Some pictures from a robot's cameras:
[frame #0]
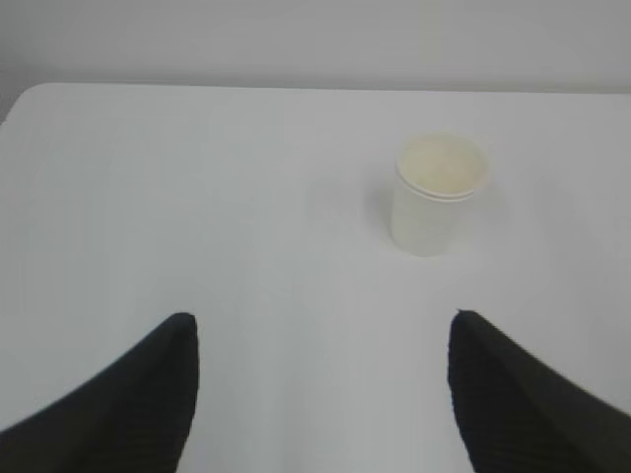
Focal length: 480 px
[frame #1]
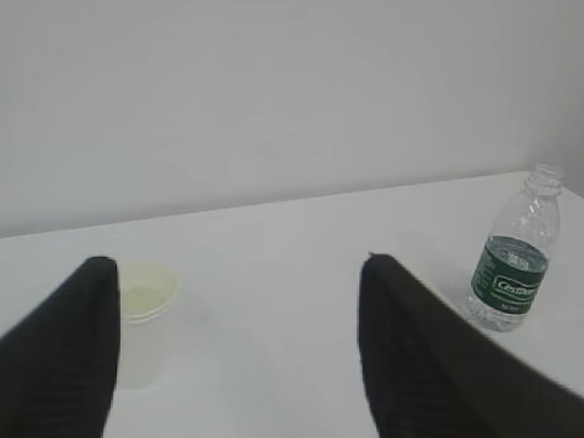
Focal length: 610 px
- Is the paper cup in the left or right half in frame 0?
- Right
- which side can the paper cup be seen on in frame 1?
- Left
